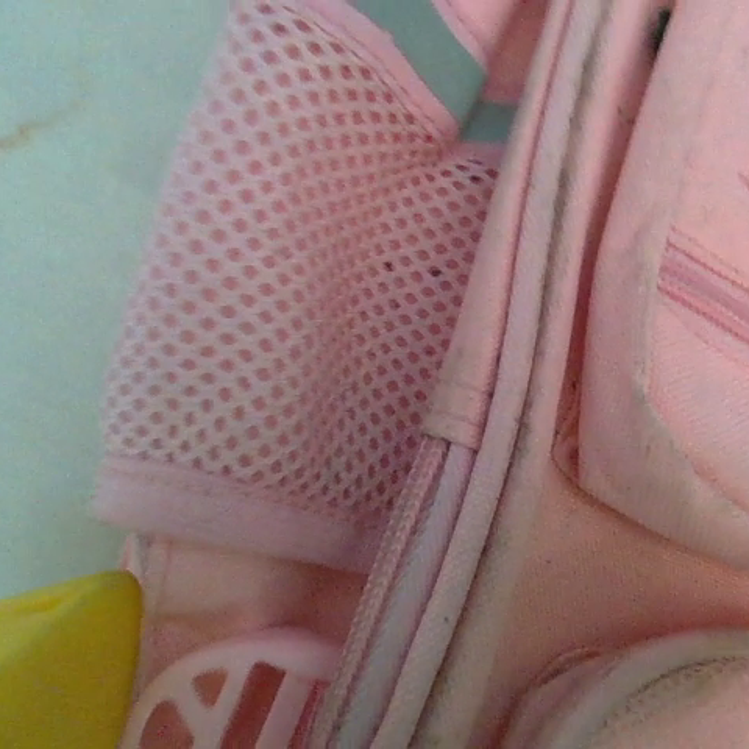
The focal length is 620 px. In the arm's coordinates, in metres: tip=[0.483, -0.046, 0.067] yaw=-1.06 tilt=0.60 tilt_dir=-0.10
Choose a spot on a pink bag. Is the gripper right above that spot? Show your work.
Pink bag: at (682, 389)
Going straight down, the gripper lands at: (455, 601)
Offset right in the image ≈ 0.039 m
Offset up in the image ≈ 0.032 m
Image right, in the arm's axes = (cos(yaw), sin(yaw)) = (cos(-1.06), sin(-1.06)) = (0.489, -0.872)
Image up, in the arm's axes = (-sin(yaw), cos(yaw)) = (0.872, 0.489)
Move = offset right × image right + offset up × image up = 0.039 × (0.489, -0.872) + 0.032 × (0.872, 0.489) = (0.047, -0.018) m
Target = tip + move = (0.483, -0.046) + (0.047, -0.018) = (0.530, -0.064) m
Distance to move = √(0.047² + (-0.018)²) = 0.050 m
Lined up (within 0.02 m)? 0.050 ≥ 0.02, so no
